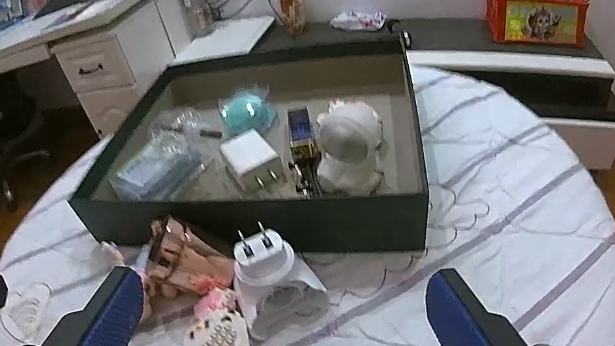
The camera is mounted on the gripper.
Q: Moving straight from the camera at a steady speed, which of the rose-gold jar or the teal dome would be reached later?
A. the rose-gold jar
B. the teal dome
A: B
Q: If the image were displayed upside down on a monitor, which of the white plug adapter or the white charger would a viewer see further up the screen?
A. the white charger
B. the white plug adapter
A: B
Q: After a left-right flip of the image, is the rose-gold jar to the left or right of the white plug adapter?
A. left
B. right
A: B
